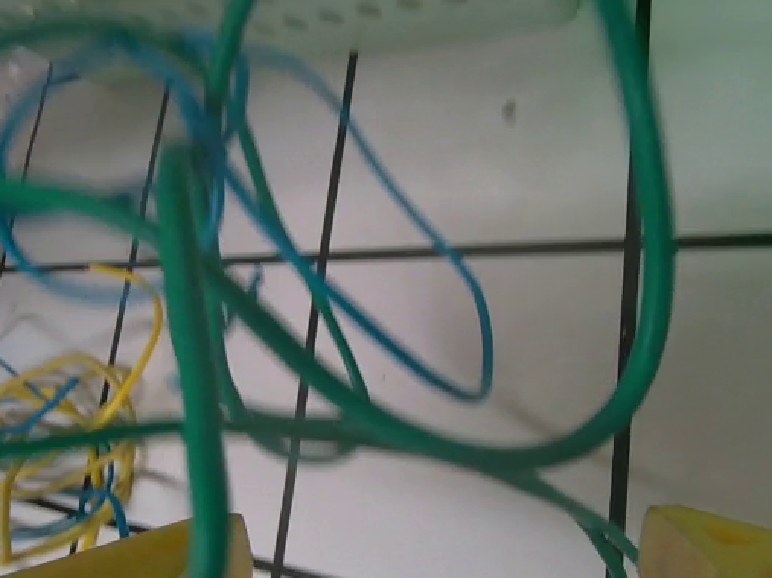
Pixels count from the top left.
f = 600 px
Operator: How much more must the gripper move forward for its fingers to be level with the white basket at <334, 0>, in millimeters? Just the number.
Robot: 137
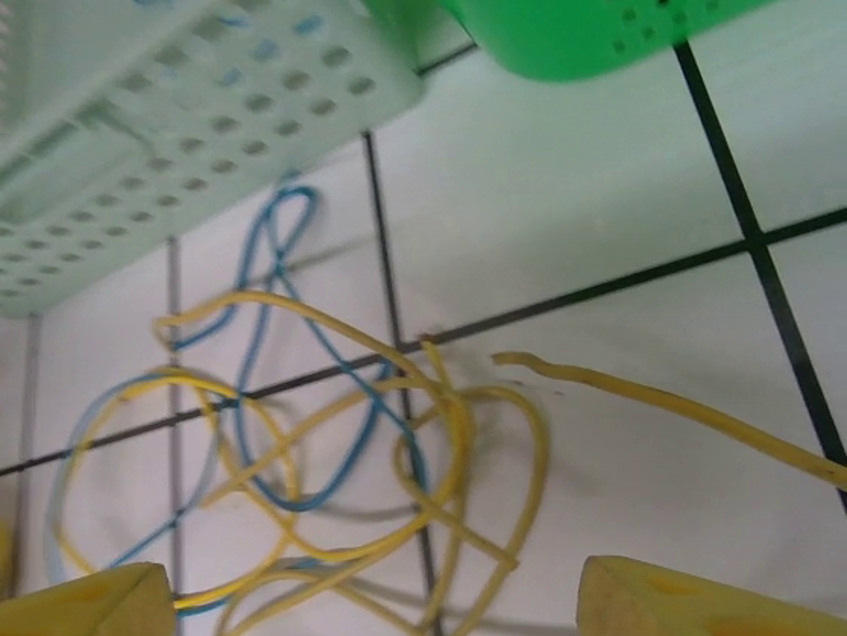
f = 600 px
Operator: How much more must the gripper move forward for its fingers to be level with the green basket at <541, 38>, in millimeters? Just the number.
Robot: 110
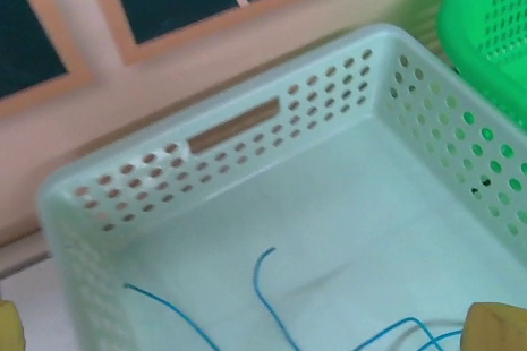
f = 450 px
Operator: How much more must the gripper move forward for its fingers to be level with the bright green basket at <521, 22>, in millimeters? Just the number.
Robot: 275
